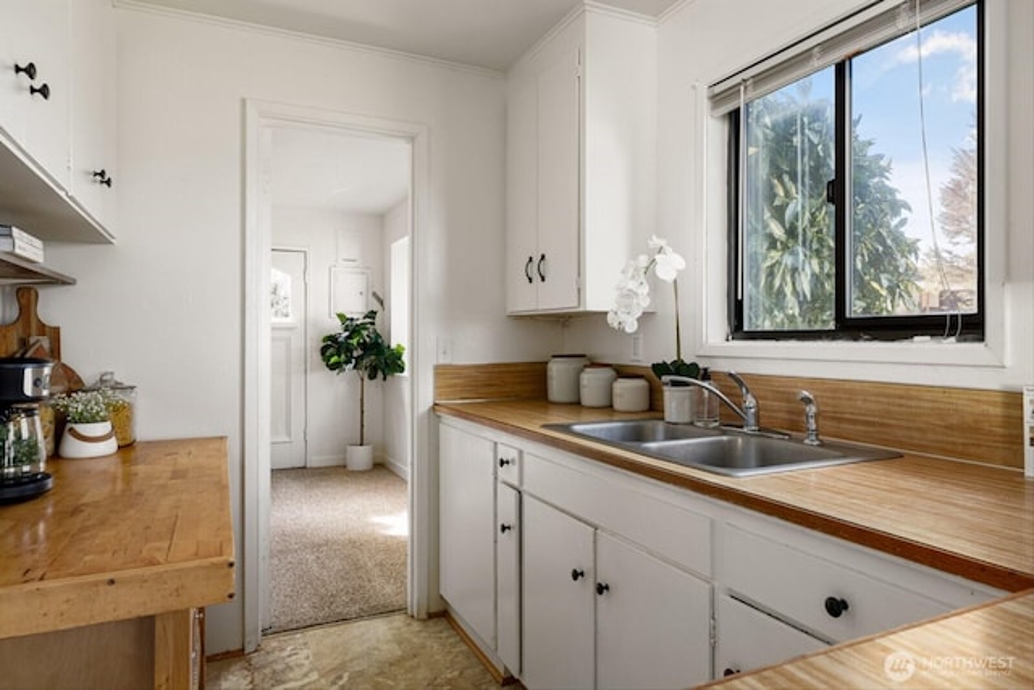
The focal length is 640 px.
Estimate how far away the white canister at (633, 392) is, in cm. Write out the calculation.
Endpoints: (611, 394), (650, 394)
Actual span ≈ 15.1 cm
Span in the image = 650 − 611 = 39 px
Distance = focal length × actual span / span in the image = 640 × 15.1 / 39 = 247.8 cm
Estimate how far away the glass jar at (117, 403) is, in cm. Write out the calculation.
Endpoints: (98, 373), (135, 441)
Actual span ≈ 27.1 cm
Span in the image = √((135 − 98)² + (441 − 373)²) = 77 px
Distance = focal length × actual span / span in the image = 640 × 27.1 / 77 = 225.2 cm
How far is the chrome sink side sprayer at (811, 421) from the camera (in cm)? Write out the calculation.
Endpoints: (805, 390), (814, 445)
Actual span ≈ 14.9 cm
Span in the image = √((814 − 805)² + (445 − 390)²) = 56 px
Distance = focal length × actual span / span in the image = 640 × 14.9 / 56 = 170.3 cm
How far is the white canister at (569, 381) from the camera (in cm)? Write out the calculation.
Endpoints: (567, 353), (567, 404)
Actual span ≈ 22.1 cm
Span in the image = 404 − 353 = 51 px
Distance = focal length × actual span / span in the image = 640 × 22.1 / 51 = 277.3 cm
